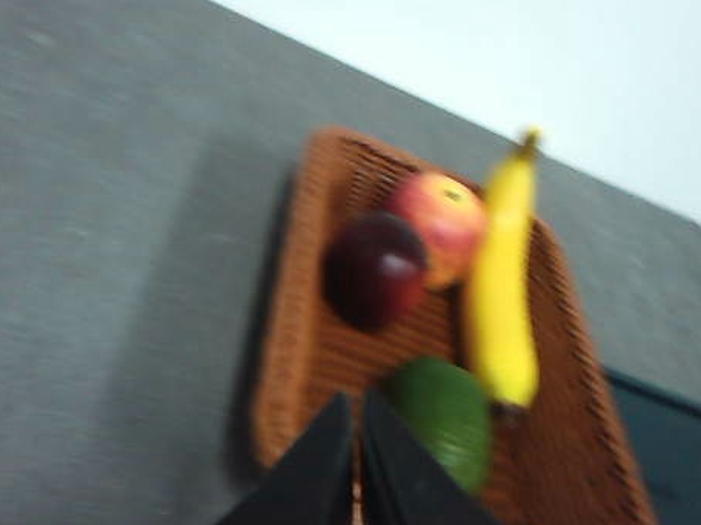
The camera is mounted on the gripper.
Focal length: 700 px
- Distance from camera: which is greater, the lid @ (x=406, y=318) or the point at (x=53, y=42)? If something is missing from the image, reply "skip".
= skip
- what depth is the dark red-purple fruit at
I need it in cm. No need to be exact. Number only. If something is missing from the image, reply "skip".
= 39
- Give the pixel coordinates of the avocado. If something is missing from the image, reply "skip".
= (x=441, y=418)
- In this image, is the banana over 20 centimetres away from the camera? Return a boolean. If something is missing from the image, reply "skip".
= true
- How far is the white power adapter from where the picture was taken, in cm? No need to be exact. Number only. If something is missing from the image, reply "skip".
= skip
